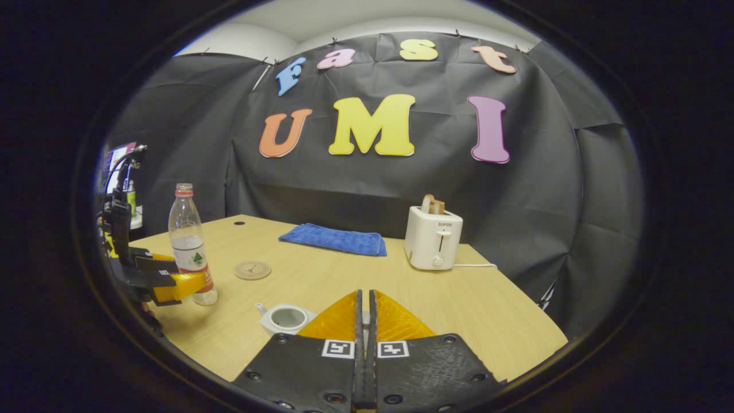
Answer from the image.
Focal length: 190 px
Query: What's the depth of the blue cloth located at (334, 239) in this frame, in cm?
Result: 59
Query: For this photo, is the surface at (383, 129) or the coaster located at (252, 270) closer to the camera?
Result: coaster located at (252, 270)
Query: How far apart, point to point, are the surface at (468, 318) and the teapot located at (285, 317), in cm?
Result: 29
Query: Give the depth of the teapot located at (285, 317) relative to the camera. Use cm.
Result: 18
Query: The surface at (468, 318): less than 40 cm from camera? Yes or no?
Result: Yes
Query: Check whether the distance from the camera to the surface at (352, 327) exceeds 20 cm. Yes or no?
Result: No
